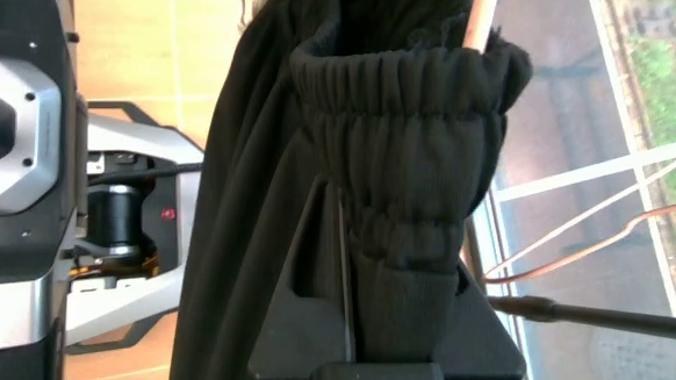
Estimate the distance from the camera to the spot at <105, 231>.
Answer:
That's 894 mm.
What distance is the spot at <194, 59> from the camera at?
Answer:
Depth: 1216 mm.
checking depth order, the spot at <102, 55> or the spot at <163, 246> nearer the camera?
Answer:
The spot at <163, 246>.
Tell me the distance between the camera and the spot at <175, 115>.
Answer:
Approximately 1168 mm.
